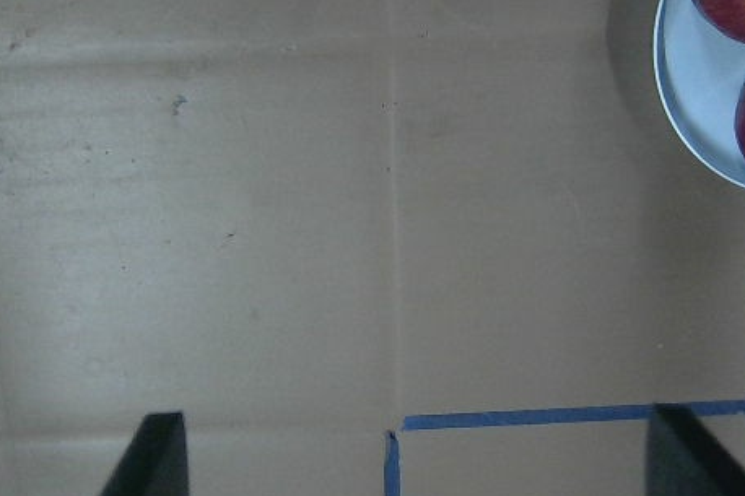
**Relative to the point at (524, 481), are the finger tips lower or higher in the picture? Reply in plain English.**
In the picture, the finger tips appear higher than the point at (524, 481).

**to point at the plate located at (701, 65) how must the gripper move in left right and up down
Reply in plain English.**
The horizontal and vertical correction to target the plate located at (701, 65) is 177 mm right and 81 mm up.

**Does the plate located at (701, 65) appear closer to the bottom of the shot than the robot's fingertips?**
No.

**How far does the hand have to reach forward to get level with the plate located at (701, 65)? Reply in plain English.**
The forward distance from the fingertips along the gripper's axis to the plate located at (701, 65) is 270 mm.

